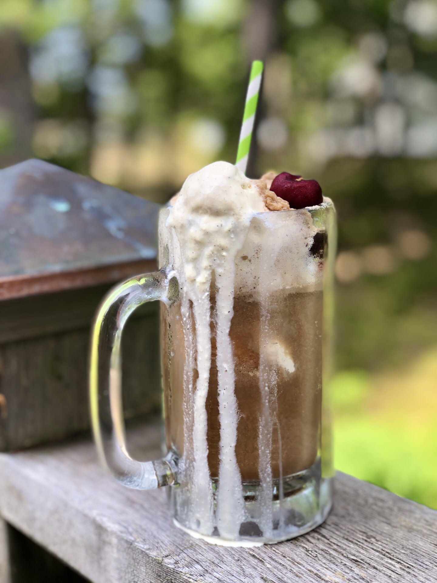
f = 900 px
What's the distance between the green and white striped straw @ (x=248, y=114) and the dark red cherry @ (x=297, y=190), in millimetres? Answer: 50 millimetres.
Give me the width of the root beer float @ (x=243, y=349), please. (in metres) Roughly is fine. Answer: 0.07 metres.
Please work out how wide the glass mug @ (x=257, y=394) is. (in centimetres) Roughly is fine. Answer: 11 centimetres.
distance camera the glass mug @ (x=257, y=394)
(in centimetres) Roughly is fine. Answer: 40 centimetres.
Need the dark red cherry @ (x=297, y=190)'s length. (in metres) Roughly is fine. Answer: 0.02 metres.
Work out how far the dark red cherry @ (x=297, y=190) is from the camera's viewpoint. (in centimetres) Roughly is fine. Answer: 40 centimetres.
